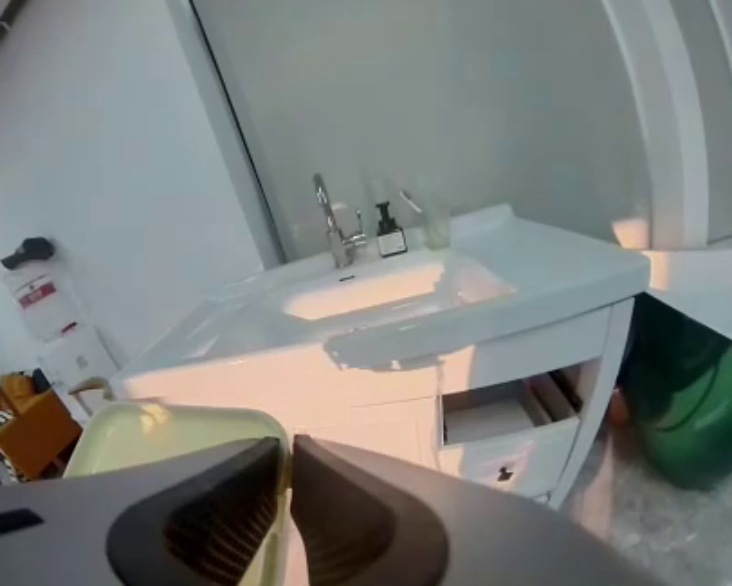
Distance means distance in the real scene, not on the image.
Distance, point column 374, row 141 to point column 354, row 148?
around 6.7cm
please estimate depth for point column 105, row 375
around 91.3cm
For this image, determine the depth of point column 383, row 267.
around 73.4cm
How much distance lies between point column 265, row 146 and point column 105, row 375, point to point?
around 132.4cm
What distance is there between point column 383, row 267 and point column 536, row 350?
around 42.8cm
